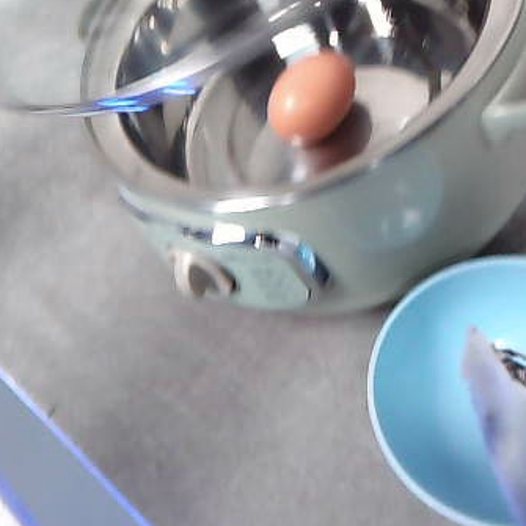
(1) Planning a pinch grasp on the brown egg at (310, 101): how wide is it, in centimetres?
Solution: around 4.4 cm
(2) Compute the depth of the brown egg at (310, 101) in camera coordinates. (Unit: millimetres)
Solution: around 392 mm
